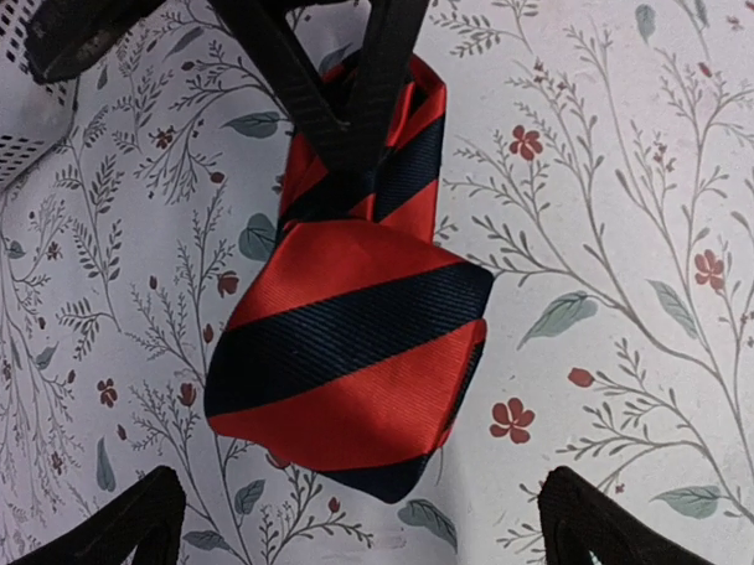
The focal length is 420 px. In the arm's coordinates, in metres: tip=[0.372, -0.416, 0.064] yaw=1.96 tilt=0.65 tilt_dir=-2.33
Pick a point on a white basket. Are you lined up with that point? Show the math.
White basket: pixel (17, 117)
Where the gripper would land if it went straight down: (367, 489)
Gap right in the picture ≈ -0.222 m
Gap up in the picture ≈ 0.166 m
Picture right, in the arm's axes = (cos(yaw), sin(yaw)) = (cos(1.96), sin(1.96)) = (-0.379, 0.925)
Picture up, in the arm's axes = (-sin(yaw), cos(yaw)) = (-0.925, -0.379)
Move = gap right · picture right + gap up · picture up = -0.222 · (-0.379, 0.925) + 0.166 · (-0.925, -0.379) = (-0.069, -0.268) m
New position = tip + move = (0.372, -0.416) + (-0.069, -0.268) = (0.303, -0.684) m
Distance to move = √((-0.069)² + (-0.268)²) = 0.277 m
Lined up (within 0.02 m)? 0.277 ≥ 0.02, so no
